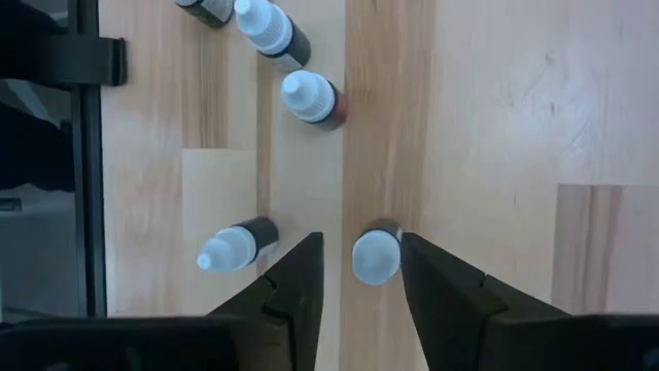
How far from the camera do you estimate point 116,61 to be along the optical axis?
0.590 ft

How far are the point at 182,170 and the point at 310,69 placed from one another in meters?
0.086

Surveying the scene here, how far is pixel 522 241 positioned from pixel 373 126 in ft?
0.265

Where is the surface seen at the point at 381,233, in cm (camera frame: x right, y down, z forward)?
(1.9, 1.7, 12.5)

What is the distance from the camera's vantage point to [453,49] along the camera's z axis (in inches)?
5.60

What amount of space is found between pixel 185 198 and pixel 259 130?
0.056 metres

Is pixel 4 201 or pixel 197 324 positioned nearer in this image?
pixel 197 324

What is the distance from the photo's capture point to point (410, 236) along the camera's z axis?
0.336ft

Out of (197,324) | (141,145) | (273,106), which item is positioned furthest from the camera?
(141,145)

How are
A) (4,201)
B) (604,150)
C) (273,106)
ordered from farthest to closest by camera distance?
(4,201)
(273,106)
(604,150)

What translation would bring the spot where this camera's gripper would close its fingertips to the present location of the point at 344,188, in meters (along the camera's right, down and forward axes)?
(-0.004, -0.018, 0.048)

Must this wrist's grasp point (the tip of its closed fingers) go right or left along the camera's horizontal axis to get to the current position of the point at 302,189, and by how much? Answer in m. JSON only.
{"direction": "left", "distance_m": 0.024}

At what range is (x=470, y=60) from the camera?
141mm

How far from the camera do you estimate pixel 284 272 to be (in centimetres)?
7.6

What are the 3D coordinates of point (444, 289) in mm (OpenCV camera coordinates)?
(25, 22, 74)

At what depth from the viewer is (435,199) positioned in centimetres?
14.8

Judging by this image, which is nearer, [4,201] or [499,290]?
[499,290]

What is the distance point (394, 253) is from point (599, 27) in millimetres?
119

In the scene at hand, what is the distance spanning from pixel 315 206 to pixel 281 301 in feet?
0.326

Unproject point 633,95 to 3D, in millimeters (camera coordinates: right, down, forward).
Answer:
(117, -35, 127)

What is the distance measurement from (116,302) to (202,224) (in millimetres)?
77

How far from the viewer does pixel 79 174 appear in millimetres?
194

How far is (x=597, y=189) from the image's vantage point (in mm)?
132

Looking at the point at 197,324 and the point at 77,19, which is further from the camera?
the point at 77,19

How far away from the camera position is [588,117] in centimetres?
13.1

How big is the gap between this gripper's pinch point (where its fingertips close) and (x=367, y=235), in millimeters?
17

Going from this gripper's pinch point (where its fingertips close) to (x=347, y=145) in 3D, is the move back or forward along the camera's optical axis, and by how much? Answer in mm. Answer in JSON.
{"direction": "forward", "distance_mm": 47}
